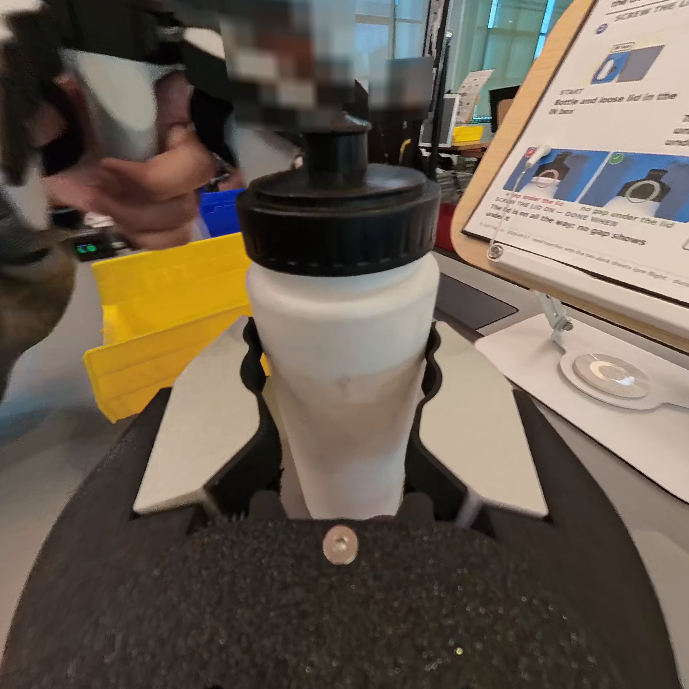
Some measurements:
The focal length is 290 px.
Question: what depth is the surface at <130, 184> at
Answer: About 5.9 inches from the camera.

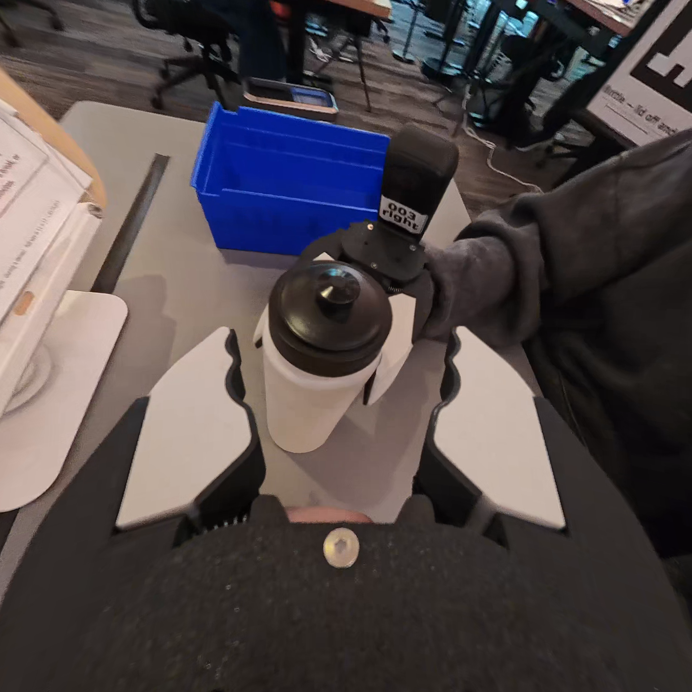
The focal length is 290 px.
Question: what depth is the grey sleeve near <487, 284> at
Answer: About 15.1 inches from the camera.

